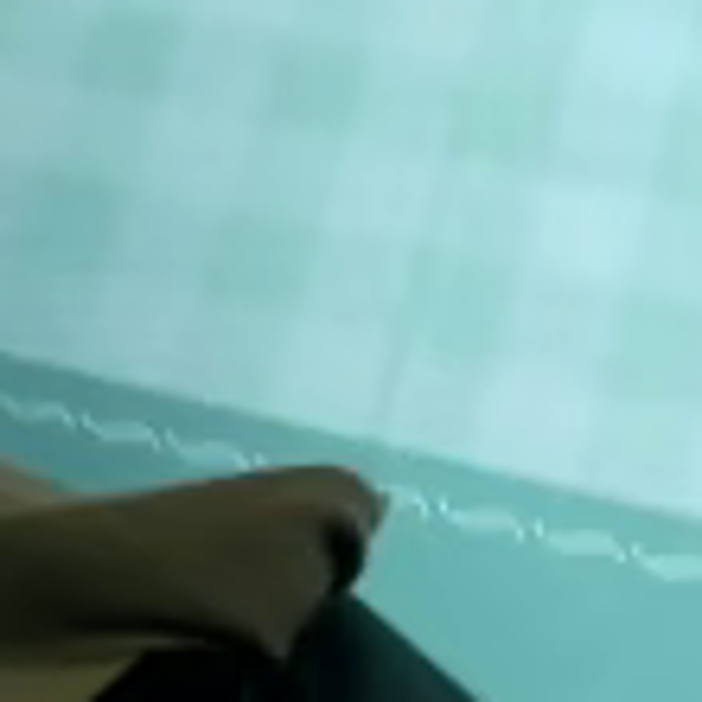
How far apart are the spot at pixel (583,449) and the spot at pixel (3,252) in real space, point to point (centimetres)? Approximately 24.9 centimeters
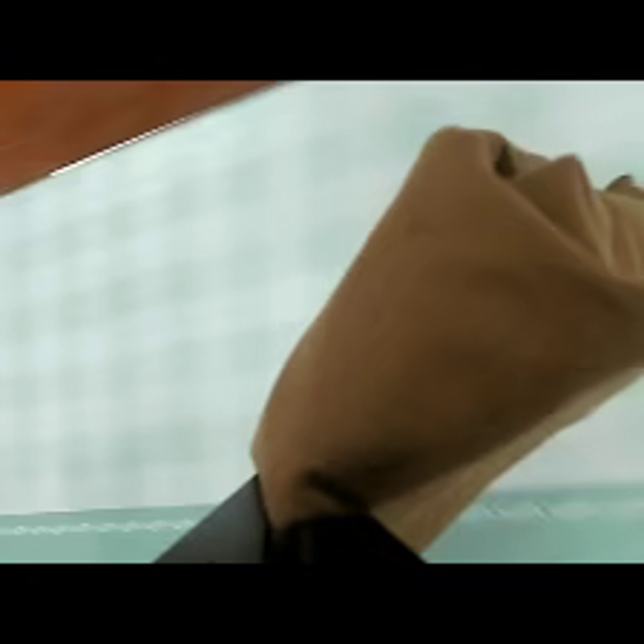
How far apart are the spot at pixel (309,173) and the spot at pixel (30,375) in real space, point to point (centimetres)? Approximately 41.9 centimeters
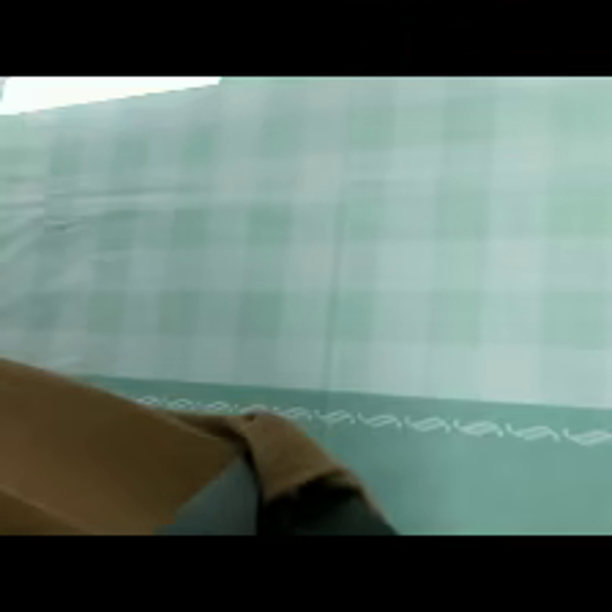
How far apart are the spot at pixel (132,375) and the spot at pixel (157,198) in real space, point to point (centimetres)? Approximately 16.8 centimeters
